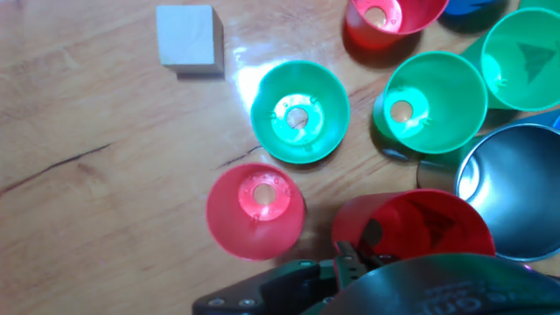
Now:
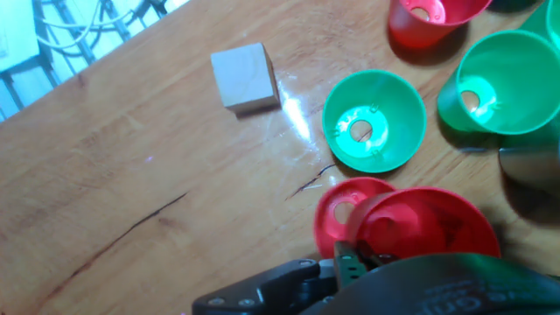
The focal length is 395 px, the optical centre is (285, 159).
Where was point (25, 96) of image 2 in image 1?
out of view
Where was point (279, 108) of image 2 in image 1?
[222, 78]
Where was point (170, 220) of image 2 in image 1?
[89, 168]
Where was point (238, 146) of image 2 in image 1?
[173, 107]
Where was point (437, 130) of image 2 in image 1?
[367, 133]
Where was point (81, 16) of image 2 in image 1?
out of view
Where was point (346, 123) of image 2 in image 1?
[284, 108]
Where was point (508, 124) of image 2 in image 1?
[433, 142]
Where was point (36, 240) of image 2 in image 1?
out of view
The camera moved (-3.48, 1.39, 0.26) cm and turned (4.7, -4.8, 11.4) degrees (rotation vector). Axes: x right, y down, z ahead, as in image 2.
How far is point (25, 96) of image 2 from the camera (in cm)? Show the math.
In image 1: out of view, so can't triangulate
Estimated depth ≈ 42.1 cm
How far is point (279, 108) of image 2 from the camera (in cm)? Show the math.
In image 1: (222, 78)
Lens distortion: small
Corrected for the turn = (222, 78) rotated by (-4.7, 4.8, -11.4) degrees = (245, 122)
Shift in x = 245 - 279 = -34 px
Pixels from centre = 245 - 285 = -40 px
Depth = (focal length * move right - pixels from centre * move ahead) / shift = (395 * (-3.48) - (-40) * 0.26) / (-34) = (-1374.6 - (-10.4)) / (-34) = -1364.2 / (-34) = 40.1 cm
